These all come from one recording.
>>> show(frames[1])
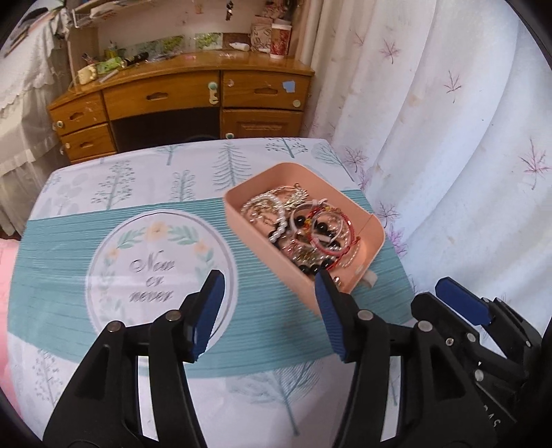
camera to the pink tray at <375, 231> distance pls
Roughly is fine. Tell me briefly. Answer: Maybe 10 inches.
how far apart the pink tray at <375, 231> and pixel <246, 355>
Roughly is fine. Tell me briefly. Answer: Around 9 inches, point to point.
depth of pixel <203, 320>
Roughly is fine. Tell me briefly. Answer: Close to 3 inches.
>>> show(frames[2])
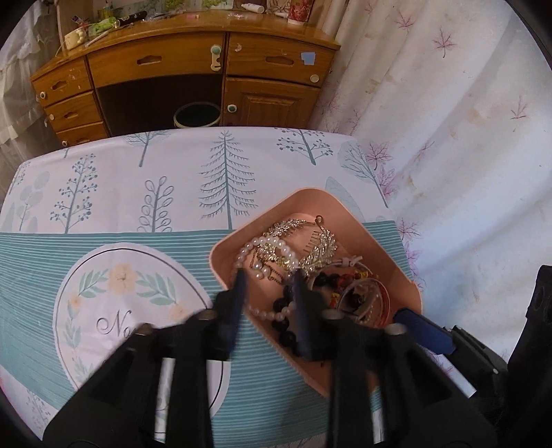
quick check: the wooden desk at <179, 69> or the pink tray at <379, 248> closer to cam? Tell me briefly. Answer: The pink tray, I think.
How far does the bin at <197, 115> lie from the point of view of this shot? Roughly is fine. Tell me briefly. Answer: Estimated at 33 inches.
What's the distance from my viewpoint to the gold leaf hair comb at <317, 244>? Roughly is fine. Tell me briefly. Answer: Estimated at 7 inches.
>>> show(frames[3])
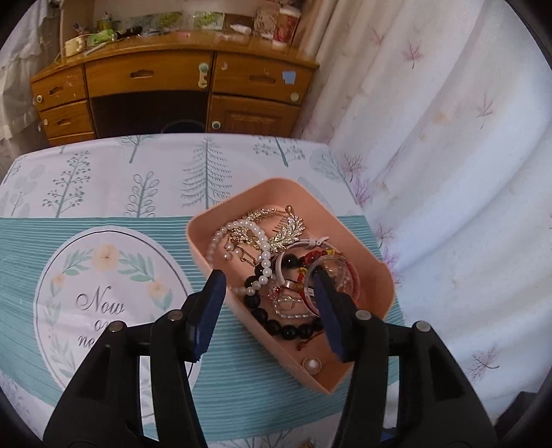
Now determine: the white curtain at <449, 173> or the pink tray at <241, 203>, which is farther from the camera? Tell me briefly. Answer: The white curtain, I'd say.
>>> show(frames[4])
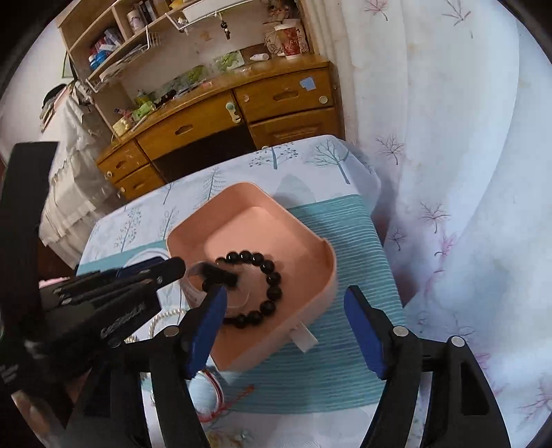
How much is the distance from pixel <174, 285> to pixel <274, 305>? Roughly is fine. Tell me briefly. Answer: Approximately 6 inches.
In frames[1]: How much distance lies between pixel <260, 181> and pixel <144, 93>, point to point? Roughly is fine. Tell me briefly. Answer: Best guess: 34 inches.
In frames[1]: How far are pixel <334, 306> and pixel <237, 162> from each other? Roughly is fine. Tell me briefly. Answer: Looks like 13 inches.
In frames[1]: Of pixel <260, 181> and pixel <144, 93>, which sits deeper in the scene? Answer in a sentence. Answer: It would be pixel <144, 93>.
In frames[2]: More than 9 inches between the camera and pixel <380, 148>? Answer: Yes.
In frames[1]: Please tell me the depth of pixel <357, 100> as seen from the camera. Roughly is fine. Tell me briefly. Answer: About 21 inches.
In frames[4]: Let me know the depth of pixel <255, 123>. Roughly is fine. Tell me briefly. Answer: Close to 32 inches.
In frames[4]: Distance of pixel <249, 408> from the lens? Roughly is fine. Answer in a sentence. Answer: It's about 6 inches away.
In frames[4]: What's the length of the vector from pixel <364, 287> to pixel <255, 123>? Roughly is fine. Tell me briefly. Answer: Somewhere around 33 inches.
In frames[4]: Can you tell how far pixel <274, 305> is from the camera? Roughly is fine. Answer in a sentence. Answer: The depth is 8 inches.
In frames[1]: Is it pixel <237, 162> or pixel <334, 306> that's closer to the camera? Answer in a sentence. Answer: Pixel <334, 306> is nearer.
